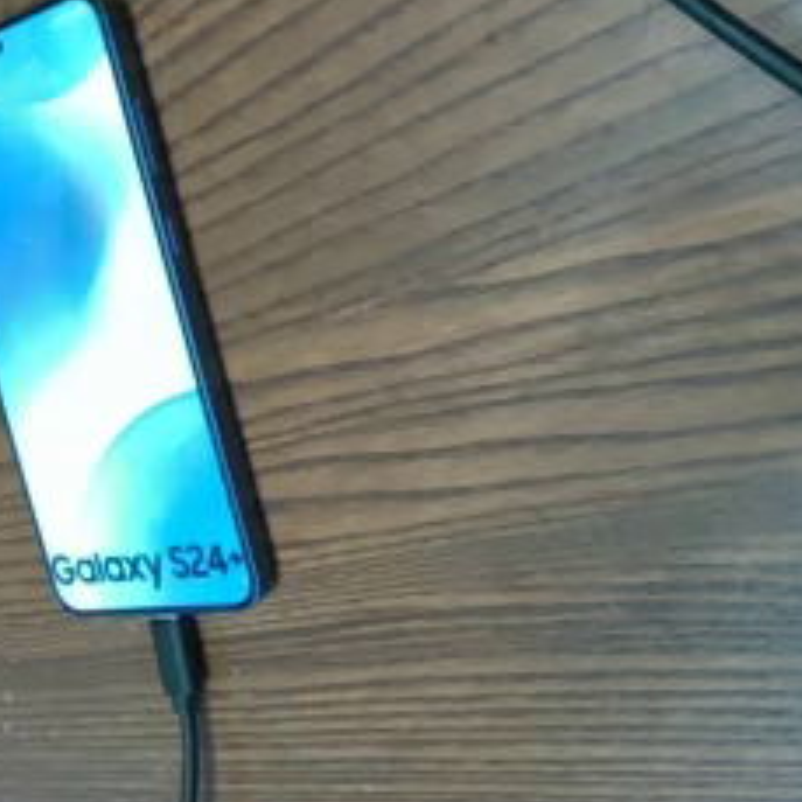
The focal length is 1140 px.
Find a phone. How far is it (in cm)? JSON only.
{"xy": [29, 96], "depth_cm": 28.7}
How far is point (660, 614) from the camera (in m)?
0.241
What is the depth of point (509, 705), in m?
0.264
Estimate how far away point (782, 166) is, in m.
0.212
